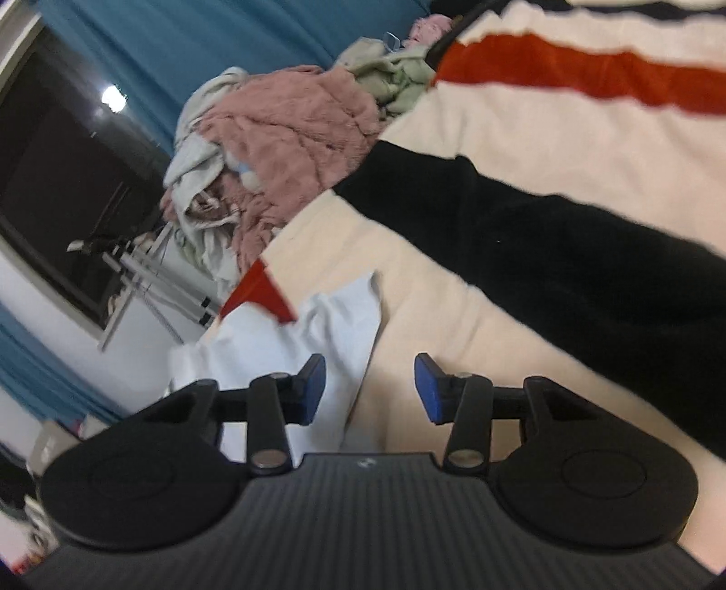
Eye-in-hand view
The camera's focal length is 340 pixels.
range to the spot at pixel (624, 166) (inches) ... 6.1
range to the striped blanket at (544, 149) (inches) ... 8.3
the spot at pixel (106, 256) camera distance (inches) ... 39.4
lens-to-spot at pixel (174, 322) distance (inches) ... 48.9
